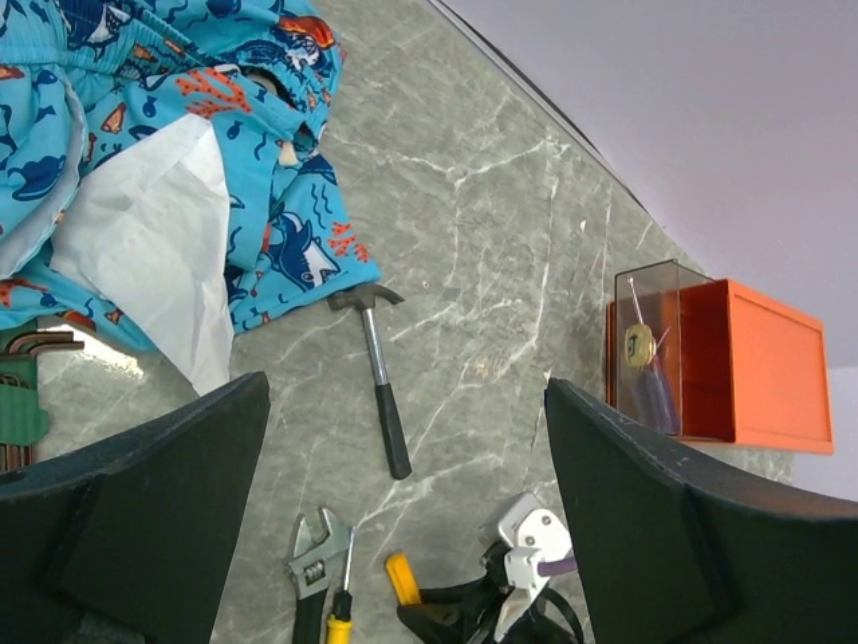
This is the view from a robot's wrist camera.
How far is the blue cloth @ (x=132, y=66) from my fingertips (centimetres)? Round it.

Distance is 32cm.

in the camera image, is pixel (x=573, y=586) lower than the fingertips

Yes.

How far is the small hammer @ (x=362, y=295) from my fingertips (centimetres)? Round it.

Distance is 29cm.

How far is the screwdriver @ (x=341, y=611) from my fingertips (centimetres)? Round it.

Distance is 31cm.

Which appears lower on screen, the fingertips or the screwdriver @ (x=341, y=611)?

The screwdriver @ (x=341, y=611) is lower in the photo.

